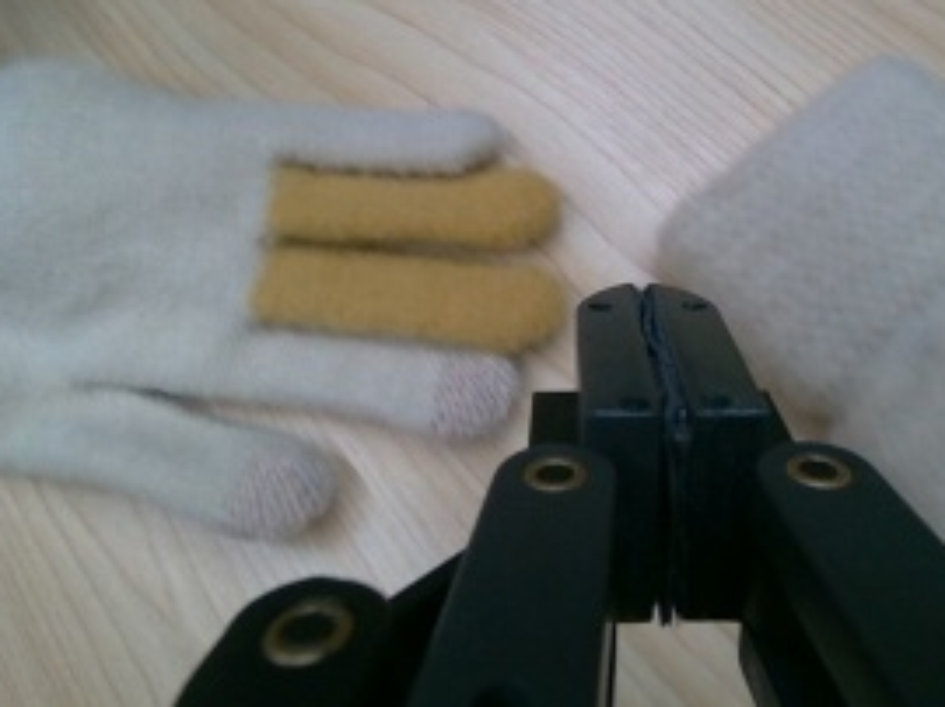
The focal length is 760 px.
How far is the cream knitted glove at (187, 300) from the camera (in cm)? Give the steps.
Real size: about 8.9 cm
Opposite edges: (163, 502), (211, 103)
Size in the image = sqrt((211 - 163)^2 + (502 - 103)^2) = 402 px
Distance from the camera = focal length * real size / size in the image = 760 * 8.9 / 402 = 16.8 cm
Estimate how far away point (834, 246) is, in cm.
14.9
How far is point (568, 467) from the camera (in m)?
0.071
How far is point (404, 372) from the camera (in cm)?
16.5
